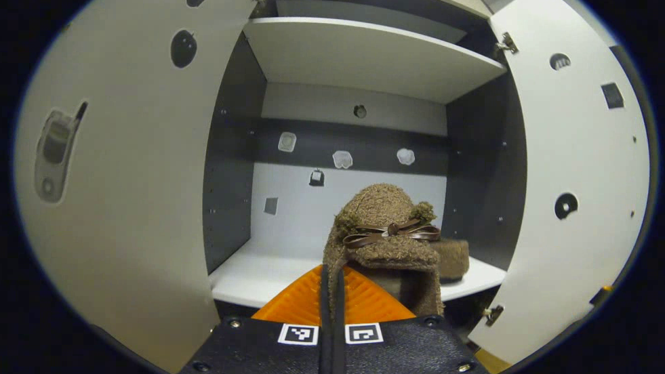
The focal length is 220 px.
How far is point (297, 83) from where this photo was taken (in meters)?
0.466

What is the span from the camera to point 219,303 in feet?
0.748

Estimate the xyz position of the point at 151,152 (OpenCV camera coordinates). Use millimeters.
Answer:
(-133, -26, 116)

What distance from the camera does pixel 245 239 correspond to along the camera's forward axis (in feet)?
1.508

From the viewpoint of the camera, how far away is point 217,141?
0.879 ft

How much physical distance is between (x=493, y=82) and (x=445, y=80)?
0.114m

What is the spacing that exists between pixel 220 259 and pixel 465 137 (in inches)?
22.69

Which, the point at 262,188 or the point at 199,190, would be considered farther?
the point at 262,188

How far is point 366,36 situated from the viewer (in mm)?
264

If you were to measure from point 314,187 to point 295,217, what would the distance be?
0.094 meters

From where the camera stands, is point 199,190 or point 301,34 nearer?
point 199,190

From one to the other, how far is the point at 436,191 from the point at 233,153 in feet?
1.549

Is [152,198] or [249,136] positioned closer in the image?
[152,198]

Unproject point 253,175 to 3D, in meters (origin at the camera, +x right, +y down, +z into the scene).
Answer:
(-0.184, -0.029, 0.484)

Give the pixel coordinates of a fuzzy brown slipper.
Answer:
(384, 240)

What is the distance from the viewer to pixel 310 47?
1.009 feet

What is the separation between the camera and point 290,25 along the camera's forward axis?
241mm

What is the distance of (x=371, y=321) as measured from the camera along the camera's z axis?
0.274 ft
